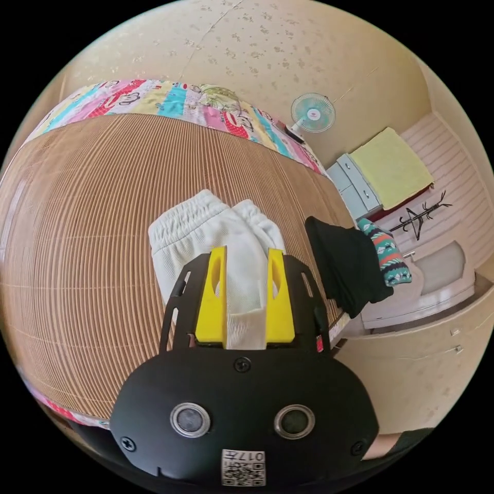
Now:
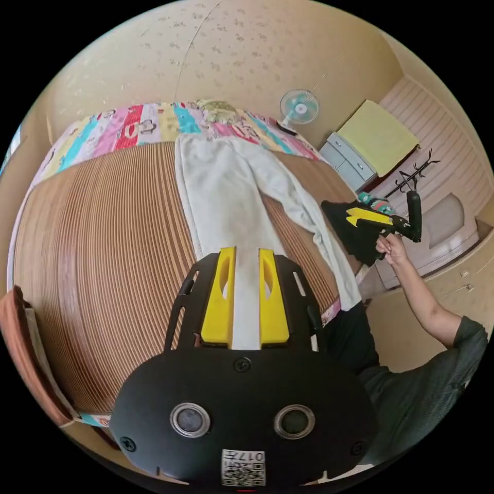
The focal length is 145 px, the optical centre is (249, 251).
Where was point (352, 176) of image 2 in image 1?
[355, 202]
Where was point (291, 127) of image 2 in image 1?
[299, 134]
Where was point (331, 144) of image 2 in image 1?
[340, 165]
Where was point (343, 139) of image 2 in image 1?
[354, 163]
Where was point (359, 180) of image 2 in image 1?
[362, 209]
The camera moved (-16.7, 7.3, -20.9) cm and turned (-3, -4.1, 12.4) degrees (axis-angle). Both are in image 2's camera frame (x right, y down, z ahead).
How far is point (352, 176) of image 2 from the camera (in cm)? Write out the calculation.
Same point in image 1: (355, 202)
Lens distortion: too large to triangulate
Estimated depth: about 180.0 cm
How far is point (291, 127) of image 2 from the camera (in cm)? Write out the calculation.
Same point in image 1: (299, 134)
Lens distortion: too large to triangulate
Estimated depth: about 125.6 cm
